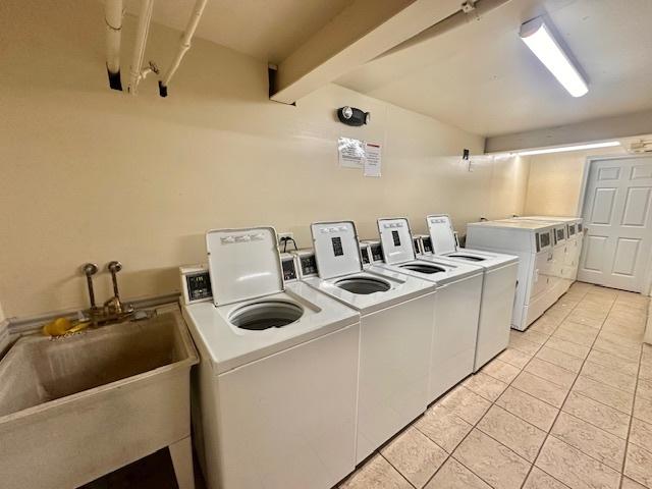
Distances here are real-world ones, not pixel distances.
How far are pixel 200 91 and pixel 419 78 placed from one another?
1.42 meters

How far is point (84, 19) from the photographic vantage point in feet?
3.63

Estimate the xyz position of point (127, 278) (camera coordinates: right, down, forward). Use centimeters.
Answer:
(-100, 17, 132)

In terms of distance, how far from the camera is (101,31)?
44.7 inches

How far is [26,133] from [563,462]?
9.63 ft

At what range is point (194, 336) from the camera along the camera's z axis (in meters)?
1.07

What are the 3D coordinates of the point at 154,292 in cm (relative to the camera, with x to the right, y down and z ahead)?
(-92, 26, 139)

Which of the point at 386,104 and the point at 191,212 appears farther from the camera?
the point at 386,104

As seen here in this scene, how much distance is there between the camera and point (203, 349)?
0.93 metres

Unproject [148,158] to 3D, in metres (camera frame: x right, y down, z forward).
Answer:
(-0.89, -0.43, 1.30)

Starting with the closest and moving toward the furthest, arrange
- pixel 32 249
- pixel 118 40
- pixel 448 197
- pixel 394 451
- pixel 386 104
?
pixel 118 40
pixel 32 249
pixel 394 451
pixel 386 104
pixel 448 197

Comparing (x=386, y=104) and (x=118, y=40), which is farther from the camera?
(x=386, y=104)

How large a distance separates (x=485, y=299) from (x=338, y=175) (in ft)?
4.68

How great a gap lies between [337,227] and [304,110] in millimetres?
841

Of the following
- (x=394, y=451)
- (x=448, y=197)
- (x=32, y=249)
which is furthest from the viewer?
(x=448, y=197)

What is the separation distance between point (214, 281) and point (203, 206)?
0.48 metres

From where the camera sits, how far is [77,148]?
45.2 inches

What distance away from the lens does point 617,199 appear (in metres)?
3.78

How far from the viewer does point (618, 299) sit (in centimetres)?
357

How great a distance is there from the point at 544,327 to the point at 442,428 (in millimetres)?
2057

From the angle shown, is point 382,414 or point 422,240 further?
point 422,240

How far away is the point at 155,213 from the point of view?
4.45 ft

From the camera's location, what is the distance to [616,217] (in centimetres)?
382
